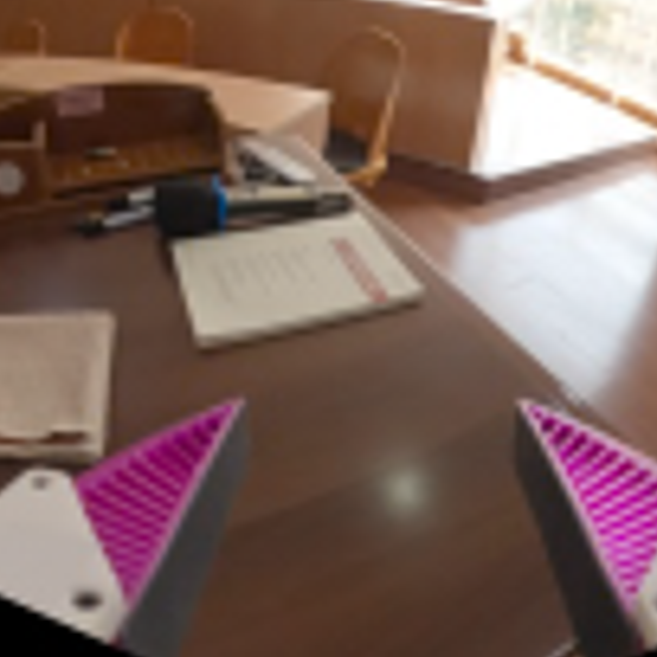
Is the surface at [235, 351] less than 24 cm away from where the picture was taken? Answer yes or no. no
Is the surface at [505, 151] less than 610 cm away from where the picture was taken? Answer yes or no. yes
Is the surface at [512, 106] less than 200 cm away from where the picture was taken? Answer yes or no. no
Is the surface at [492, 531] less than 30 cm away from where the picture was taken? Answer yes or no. no
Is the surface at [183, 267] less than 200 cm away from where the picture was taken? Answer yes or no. yes
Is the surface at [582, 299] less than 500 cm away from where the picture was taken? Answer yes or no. yes
